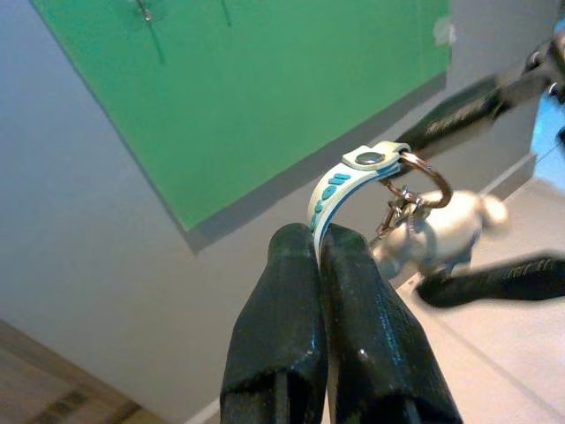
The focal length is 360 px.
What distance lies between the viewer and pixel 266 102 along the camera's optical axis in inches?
20.97

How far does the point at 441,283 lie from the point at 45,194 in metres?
0.477

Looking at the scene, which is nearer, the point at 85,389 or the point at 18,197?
the point at 18,197

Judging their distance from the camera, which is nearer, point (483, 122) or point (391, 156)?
point (391, 156)

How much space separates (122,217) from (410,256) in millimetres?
468

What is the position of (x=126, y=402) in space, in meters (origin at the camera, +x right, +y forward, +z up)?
(-0.377, 0.878, -0.452)

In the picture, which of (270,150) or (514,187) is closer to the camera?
(270,150)

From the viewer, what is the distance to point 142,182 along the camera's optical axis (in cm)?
50.4

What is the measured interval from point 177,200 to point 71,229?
145 mm

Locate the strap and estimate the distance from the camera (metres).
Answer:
(340, 185), 0.100 metres

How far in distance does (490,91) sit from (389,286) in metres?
0.106

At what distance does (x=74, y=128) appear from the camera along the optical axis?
43.2 cm

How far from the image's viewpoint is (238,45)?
0.477 meters

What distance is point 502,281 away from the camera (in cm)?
13.5

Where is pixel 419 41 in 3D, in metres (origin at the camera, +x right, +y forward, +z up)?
(0.246, 0.631, 0.312)

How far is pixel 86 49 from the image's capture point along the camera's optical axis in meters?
0.395

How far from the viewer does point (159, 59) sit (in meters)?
0.435

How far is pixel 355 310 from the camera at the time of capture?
6.2 centimetres
